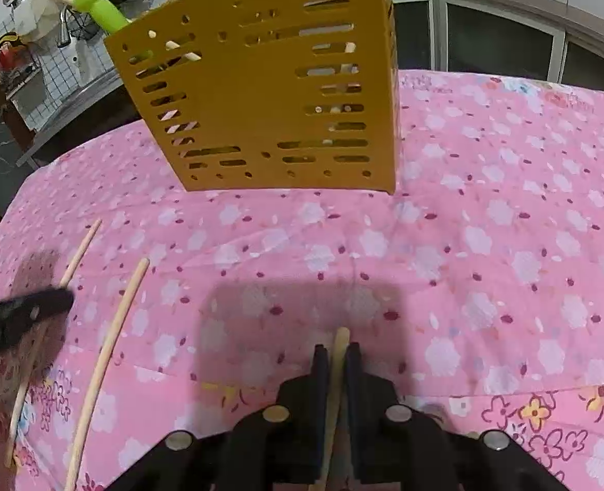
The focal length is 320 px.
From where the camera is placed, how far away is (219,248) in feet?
0.584

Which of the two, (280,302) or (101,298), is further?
(101,298)

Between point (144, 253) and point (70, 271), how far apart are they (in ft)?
0.279

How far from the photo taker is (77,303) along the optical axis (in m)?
0.183

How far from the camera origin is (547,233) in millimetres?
131

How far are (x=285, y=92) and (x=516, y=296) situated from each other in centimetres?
14.5

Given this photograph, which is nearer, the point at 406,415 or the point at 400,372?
the point at 406,415

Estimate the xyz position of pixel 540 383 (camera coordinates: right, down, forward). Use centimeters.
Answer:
(9.5, 5.5, 9.2)

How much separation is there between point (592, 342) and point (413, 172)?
13.8 centimetres

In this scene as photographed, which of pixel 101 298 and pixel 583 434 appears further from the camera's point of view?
pixel 101 298

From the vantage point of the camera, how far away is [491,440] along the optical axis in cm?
5.7

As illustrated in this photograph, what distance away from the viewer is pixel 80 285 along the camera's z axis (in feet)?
0.635

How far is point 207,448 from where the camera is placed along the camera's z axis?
0.225 feet

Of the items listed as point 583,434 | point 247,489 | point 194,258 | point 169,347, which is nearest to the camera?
point 247,489

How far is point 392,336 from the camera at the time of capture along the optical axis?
123 mm

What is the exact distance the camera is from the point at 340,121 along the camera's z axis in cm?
15.1

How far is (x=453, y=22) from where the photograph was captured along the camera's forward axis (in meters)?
0.869

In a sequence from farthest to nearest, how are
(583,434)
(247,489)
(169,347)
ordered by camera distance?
(169,347), (583,434), (247,489)

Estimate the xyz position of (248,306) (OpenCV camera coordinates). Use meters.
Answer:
(-0.026, 0.029, 0.149)

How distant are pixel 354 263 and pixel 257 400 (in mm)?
77

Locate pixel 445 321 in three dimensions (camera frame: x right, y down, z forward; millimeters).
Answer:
(60, 32, 121)

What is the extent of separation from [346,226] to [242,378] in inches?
3.62

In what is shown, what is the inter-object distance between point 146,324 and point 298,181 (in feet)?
0.398
